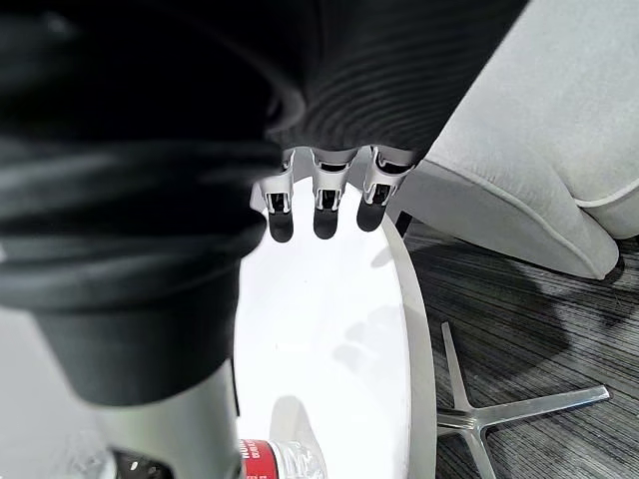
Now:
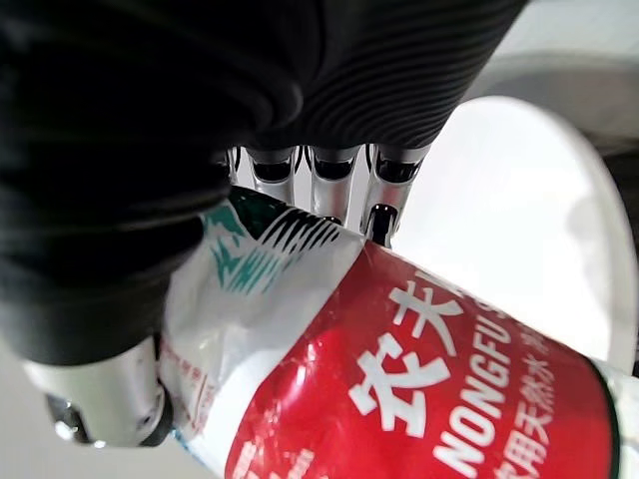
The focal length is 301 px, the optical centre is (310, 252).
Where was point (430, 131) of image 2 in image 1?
on the gripper
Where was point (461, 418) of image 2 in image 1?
out of view
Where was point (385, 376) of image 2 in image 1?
out of view
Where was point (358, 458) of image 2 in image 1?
out of view
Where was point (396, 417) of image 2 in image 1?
out of view
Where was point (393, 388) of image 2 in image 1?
out of view
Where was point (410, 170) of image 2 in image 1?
on the gripper
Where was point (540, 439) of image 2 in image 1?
out of view
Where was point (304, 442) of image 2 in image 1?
out of view
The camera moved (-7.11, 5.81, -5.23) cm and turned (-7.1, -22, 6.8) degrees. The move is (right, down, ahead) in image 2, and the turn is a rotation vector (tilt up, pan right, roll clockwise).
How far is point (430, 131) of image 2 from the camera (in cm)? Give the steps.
In image 1: it moves with the camera, so can't triangulate
Depth by eye ≈ 7.8 cm
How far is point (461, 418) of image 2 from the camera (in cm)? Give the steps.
In image 1: out of view, so can't triangulate
Depth by eye ≈ 6.1 cm
